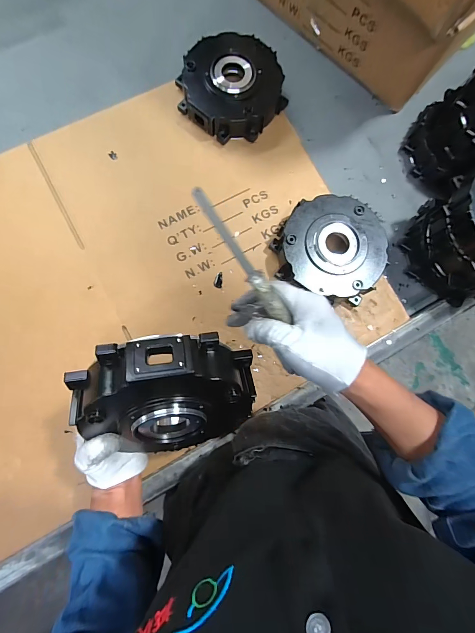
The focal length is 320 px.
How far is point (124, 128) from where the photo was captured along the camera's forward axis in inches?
22.50

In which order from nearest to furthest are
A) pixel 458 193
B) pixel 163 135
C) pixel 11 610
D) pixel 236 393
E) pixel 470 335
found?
pixel 236 393
pixel 458 193
pixel 163 135
pixel 11 610
pixel 470 335

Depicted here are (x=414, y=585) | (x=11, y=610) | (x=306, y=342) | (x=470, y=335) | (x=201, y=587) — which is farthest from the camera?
(x=470, y=335)

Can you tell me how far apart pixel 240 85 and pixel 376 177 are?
0.960 ft

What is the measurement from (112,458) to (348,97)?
719 millimetres

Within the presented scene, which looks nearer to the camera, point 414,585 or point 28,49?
point 414,585

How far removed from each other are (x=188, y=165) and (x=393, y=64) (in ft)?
1.29

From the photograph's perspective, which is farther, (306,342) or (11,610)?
(11,610)

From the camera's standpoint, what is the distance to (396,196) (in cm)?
59.4

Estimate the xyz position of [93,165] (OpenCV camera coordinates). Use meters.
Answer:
(-0.249, -0.262, 0.553)

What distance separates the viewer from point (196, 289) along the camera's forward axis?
1.749 feet

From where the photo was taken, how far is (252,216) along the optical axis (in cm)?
55.9

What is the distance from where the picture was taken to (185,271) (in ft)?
1.76

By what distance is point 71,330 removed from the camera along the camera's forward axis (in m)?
0.51

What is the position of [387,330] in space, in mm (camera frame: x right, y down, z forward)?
(256, 23, 546)

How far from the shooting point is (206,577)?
195mm

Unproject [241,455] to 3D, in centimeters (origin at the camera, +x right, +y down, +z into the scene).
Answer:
(0.5, 16.9, 38.9)

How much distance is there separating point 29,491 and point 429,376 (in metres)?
1.49

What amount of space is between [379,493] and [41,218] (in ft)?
1.99

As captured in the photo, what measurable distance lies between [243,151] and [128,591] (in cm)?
63.4

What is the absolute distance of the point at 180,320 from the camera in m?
0.53

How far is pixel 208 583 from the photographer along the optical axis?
0.19 m

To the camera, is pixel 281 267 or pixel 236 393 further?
pixel 281 267
